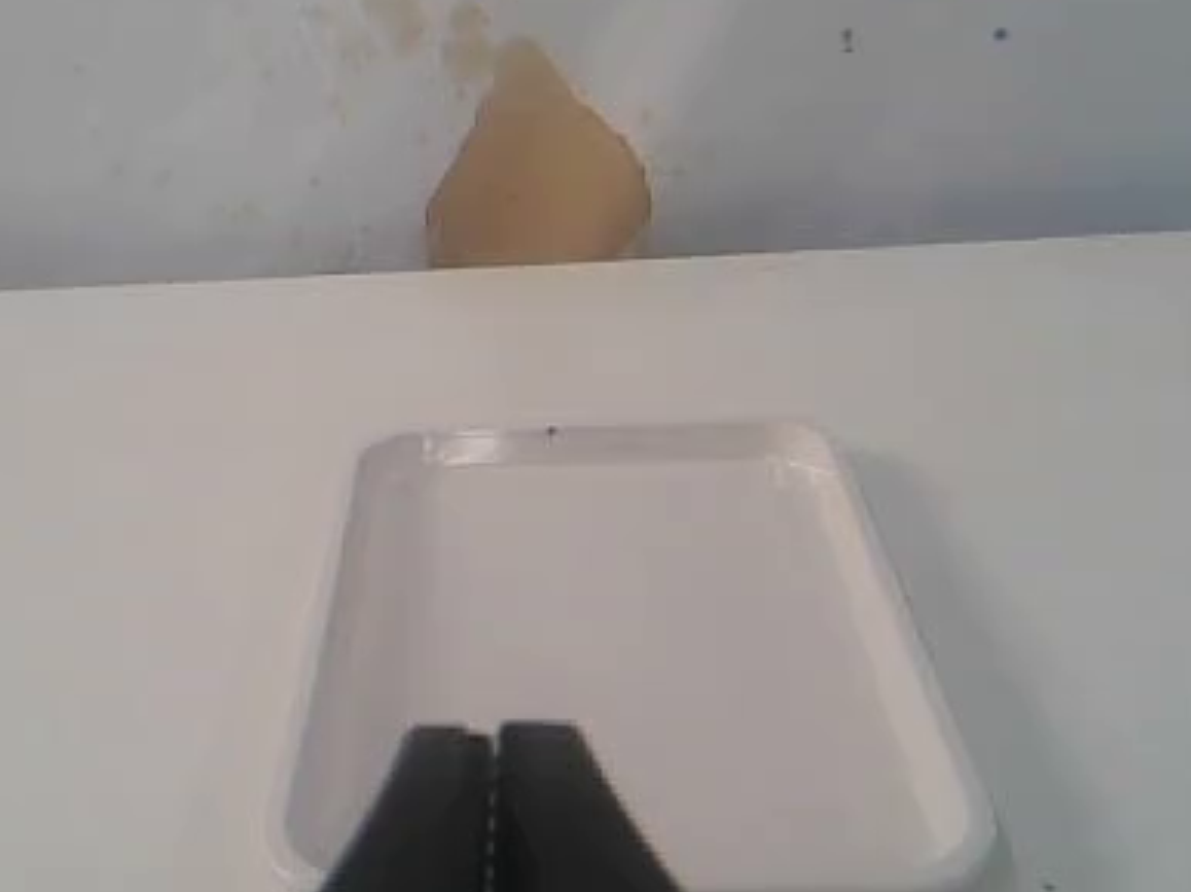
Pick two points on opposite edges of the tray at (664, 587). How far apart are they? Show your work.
Physical span ≈ 17.3 cm
Edge pixels: (313, 663), (927, 663)
Span in the image = 927 - 313 = 614 px
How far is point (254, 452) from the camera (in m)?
0.571
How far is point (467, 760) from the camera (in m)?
0.107
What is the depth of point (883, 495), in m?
0.519
